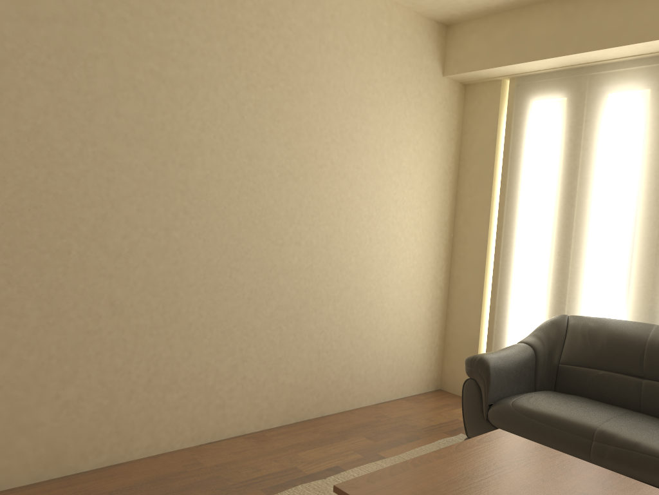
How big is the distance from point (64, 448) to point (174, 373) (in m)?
0.66

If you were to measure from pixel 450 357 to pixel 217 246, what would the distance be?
243 centimetres

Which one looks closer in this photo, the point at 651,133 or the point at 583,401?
the point at 583,401

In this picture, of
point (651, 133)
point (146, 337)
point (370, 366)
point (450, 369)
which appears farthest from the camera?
point (450, 369)

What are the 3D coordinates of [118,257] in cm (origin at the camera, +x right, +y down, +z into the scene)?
(-111, 5, 301)

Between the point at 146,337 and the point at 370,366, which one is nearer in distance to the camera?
the point at 146,337

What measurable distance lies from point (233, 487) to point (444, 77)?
3401 mm

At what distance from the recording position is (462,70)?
4.45m

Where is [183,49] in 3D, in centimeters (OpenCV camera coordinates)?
(-81, -109, 314)

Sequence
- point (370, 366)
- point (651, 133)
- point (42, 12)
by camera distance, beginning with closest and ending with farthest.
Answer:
point (42, 12)
point (651, 133)
point (370, 366)

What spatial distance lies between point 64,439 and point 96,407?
0.21 metres

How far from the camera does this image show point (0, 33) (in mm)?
2572

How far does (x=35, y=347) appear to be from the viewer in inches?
110

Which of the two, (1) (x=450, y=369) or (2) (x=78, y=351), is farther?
(1) (x=450, y=369)

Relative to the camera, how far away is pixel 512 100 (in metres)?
4.45

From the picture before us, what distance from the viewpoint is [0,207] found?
2.63 m

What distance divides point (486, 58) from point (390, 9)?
809 mm

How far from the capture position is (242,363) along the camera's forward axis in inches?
141

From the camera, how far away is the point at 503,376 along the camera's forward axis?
3450 mm

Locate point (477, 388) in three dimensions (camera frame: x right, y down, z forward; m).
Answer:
(0.89, 0.85, 3.43)

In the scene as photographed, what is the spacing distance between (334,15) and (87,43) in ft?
5.47

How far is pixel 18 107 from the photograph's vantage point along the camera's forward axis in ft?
8.67

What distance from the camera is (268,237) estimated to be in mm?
3622
